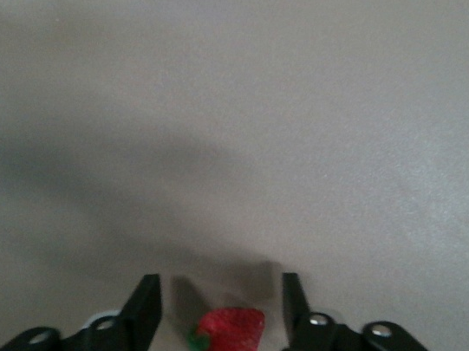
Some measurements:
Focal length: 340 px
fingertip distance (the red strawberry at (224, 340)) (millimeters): 23
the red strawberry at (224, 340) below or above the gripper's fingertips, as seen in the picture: below
